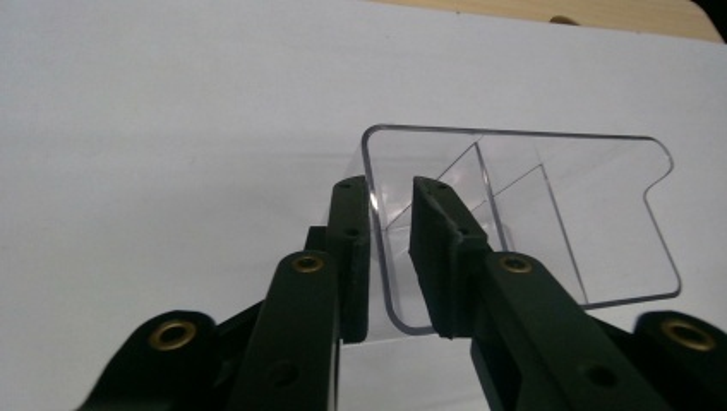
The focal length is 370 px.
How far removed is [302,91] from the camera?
0.23m

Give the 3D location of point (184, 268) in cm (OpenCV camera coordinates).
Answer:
(-8.6, 3.0, 17.7)

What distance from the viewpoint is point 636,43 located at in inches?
13.98

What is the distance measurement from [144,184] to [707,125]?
457 millimetres

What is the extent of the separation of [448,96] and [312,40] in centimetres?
10.1

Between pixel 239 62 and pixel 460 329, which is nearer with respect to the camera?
pixel 460 329

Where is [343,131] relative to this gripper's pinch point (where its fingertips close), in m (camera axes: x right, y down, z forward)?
(-0.022, -0.053, 0.116)

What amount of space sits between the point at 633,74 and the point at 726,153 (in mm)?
108

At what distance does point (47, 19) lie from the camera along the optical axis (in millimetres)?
204

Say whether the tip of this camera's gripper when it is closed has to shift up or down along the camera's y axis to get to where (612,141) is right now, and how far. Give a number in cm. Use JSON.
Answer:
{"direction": "up", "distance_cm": 3.3}

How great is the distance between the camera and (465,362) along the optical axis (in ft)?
0.65

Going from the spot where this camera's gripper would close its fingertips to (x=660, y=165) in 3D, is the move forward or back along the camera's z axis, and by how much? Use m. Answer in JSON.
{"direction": "forward", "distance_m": 0.035}

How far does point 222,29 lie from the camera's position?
0.23m

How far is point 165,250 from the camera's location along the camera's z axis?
6.99 inches

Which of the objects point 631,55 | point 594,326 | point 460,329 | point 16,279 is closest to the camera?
point 594,326

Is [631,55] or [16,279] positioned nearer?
[16,279]

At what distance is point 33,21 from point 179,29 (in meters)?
0.07

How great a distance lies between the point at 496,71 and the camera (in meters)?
0.29

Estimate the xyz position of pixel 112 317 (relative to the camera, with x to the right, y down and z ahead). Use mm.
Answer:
(-110, 49, 162)

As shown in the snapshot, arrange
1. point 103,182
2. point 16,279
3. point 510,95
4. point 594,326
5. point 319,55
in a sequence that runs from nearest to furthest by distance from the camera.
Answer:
point 594,326 < point 16,279 < point 103,182 < point 319,55 < point 510,95

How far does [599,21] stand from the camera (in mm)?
389

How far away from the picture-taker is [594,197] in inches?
6.74

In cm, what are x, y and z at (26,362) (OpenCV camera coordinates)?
(-13.5, 6.3, 14.8)

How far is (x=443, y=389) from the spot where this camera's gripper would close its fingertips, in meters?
0.12

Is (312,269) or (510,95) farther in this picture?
(510,95)

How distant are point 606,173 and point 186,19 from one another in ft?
0.81

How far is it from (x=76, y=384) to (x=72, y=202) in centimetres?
8.1
